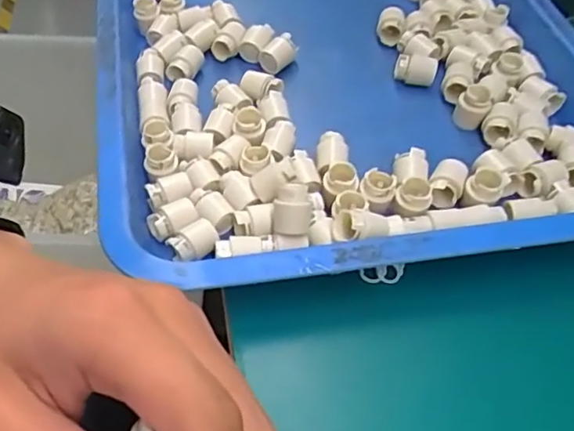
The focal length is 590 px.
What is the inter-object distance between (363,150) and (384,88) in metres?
0.05

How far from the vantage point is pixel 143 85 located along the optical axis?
0.42m

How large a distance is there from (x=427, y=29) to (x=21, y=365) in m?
0.40

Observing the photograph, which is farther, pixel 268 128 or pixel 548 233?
pixel 268 128

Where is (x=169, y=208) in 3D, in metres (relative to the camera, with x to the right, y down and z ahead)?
(-0.070, -0.004, 0.348)

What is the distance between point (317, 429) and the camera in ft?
1.26

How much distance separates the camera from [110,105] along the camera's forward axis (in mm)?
378

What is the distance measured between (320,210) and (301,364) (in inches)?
3.79

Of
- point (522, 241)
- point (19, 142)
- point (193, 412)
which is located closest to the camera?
point (193, 412)

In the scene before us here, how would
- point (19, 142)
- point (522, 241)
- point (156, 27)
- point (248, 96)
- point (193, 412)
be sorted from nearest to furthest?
1. point (193, 412)
2. point (19, 142)
3. point (522, 241)
4. point (248, 96)
5. point (156, 27)

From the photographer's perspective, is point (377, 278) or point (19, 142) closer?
point (19, 142)

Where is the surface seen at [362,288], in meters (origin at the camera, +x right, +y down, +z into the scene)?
(0.044, 0.043, 0.347)

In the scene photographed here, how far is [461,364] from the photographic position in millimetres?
370

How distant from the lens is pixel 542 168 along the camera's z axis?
0.38m

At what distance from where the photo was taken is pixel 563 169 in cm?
38.3

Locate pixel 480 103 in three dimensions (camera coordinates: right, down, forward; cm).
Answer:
(12.8, -7.4, 41.3)

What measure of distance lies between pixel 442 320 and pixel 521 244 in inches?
2.46

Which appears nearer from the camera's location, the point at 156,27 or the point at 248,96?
the point at 248,96

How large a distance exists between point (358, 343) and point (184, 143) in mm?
168

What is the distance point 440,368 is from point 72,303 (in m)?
0.27

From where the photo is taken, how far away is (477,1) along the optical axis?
0.51 meters

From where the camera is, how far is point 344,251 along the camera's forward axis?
311 millimetres

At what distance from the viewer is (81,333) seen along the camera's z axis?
0.503 ft
